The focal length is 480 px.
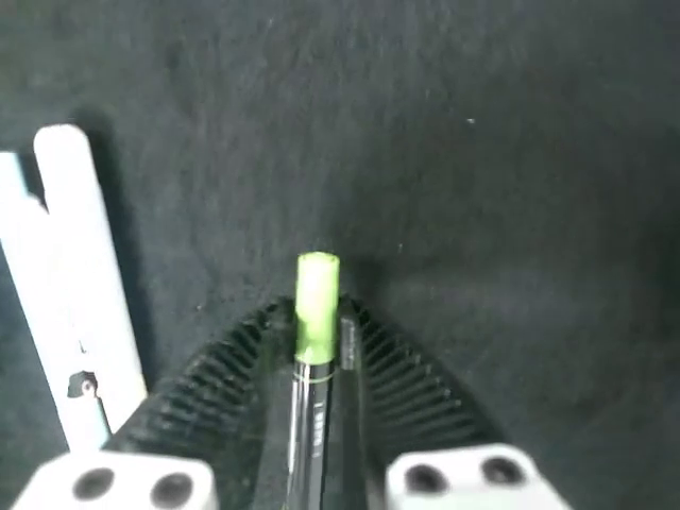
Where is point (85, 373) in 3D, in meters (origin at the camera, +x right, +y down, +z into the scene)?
(-0.080, 0.036, 0.145)

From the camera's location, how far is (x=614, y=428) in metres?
0.16

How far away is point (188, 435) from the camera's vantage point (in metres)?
0.08

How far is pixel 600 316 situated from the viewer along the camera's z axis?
0.14 metres

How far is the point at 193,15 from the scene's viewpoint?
0.387 feet

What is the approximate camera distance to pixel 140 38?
4.71 inches

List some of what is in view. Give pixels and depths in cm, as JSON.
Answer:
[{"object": "green-capped pen", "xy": [315, 303], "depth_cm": 12.1}]

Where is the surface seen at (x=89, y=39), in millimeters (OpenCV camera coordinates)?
(-65, -54, 120)

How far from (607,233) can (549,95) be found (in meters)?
0.04

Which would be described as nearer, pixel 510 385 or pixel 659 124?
pixel 659 124

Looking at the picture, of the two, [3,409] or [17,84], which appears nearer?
[17,84]

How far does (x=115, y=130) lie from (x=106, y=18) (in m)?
0.03

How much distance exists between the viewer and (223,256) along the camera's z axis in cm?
13.8

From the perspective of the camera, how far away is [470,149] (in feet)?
0.42

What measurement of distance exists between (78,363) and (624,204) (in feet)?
0.54

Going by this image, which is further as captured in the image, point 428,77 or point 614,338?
point 614,338

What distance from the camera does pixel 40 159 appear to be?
0.12 m

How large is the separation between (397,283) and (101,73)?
0.10 metres
